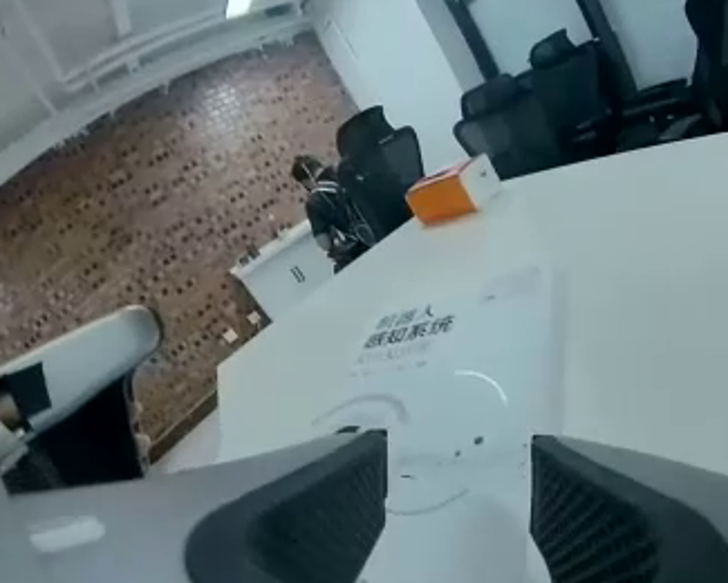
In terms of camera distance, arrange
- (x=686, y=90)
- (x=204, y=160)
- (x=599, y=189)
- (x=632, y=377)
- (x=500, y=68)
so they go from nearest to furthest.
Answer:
(x=632, y=377) → (x=599, y=189) → (x=686, y=90) → (x=500, y=68) → (x=204, y=160)

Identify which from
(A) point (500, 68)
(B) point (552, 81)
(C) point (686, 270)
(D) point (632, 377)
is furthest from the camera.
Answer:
(A) point (500, 68)

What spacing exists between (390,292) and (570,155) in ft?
4.560

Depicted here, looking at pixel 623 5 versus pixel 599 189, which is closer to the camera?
pixel 599 189

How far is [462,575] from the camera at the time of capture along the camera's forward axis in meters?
0.107

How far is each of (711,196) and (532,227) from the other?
0.183 meters

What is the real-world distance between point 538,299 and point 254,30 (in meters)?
3.447

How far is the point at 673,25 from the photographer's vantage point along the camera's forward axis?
0.938 meters

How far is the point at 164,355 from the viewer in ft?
8.547

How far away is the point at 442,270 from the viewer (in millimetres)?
373

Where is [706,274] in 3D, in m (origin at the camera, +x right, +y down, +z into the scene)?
(0.194, -0.007, 0.130)

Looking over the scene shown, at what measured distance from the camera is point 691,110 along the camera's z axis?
3.294 feet

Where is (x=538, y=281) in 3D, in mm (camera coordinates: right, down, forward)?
(135, -7, 239)

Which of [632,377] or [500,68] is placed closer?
[632,377]

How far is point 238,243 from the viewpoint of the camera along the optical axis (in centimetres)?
278.2

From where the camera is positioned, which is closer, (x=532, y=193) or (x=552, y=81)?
(x=532, y=193)

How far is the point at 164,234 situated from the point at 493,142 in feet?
8.051

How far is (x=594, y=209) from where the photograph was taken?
0.275 metres

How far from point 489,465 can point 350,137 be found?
1.438m

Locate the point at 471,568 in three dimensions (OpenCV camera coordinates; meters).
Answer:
(0.035, 0.109, 0.107)

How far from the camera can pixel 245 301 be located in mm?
2845

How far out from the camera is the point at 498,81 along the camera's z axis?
1.408 m

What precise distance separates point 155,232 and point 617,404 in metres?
3.007
